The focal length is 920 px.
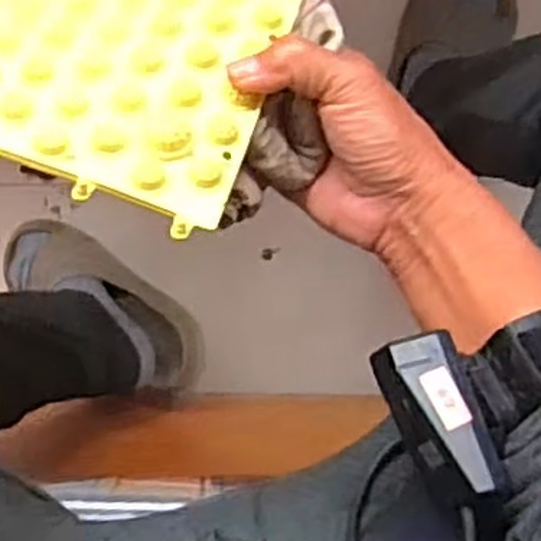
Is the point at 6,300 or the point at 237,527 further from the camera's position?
the point at 6,300

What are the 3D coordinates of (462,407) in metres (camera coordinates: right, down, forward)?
(0.078, 0.055, 0.392)

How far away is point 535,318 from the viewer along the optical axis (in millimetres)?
410

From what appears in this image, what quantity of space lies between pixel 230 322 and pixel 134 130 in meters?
0.660

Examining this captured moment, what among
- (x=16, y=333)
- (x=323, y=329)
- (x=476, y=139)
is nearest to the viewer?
(x=476, y=139)

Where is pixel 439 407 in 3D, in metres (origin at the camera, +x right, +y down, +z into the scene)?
(0.069, 0.055, 0.392)

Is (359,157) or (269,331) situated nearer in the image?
(359,157)

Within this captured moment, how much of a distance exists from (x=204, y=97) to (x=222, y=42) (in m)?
0.035

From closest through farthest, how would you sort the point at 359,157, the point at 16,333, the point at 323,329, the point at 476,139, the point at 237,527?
the point at 359,157, the point at 237,527, the point at 476,139, the point at 16,333, the point at 323,329

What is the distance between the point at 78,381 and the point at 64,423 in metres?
0.078

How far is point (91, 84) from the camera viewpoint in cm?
42.8

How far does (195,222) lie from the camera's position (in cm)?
40.2

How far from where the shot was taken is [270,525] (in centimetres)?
49.3

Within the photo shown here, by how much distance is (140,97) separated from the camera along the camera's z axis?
16.82 inches

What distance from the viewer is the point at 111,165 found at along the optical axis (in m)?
0.407

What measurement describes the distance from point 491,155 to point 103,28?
1.183 ft

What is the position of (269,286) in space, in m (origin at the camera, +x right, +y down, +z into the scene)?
(-0.002, 0.017, 1.055)

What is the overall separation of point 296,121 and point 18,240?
670 millimetres

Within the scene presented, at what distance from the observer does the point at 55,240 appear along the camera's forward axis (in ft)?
3.389

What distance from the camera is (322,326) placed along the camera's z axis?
3.433ft

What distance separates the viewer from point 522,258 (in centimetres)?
42.2

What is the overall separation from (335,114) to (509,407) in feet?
0.486

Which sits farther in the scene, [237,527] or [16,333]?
[16,333]
